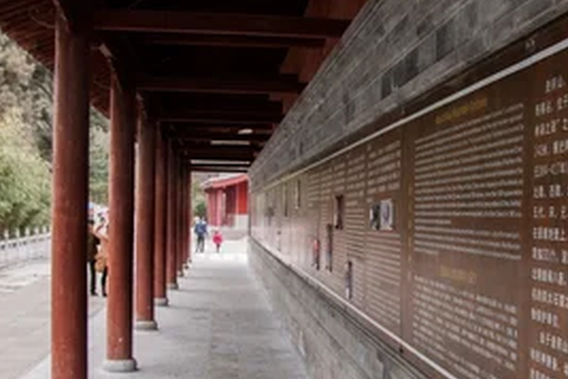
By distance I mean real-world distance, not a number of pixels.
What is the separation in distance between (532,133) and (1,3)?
200 inches

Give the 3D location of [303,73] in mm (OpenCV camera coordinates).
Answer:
(246, -1371, 9967)

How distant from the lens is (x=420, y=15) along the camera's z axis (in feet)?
12.7

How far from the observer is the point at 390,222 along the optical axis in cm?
444

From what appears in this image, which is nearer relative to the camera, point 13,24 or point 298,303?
point 13,24

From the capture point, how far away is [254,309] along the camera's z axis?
15.2m

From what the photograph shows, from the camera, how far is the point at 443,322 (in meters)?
3.39

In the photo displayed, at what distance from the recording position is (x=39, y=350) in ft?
35.7

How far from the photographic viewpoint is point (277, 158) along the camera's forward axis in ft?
43.3

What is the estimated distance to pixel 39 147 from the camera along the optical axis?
44.1 meters

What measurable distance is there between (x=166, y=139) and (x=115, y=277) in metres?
8.92

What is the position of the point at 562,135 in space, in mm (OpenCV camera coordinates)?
(765, -151, 2203)

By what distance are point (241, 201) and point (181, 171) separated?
25.7m

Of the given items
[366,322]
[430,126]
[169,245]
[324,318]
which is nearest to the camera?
[430,126]

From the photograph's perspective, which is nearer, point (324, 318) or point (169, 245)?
point (324, 318)

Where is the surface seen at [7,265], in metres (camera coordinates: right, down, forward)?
(-8.61, 2.43, 27.21)

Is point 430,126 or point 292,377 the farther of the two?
point 292,377

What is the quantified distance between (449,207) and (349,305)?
261 cm

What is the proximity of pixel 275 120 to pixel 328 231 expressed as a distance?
7.86m

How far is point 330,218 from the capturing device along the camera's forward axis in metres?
6.93

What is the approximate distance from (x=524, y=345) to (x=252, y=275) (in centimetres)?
2108

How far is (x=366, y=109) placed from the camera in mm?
5191

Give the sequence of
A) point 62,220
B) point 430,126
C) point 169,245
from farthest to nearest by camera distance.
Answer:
point 169,245, point 62,220, point 430,126
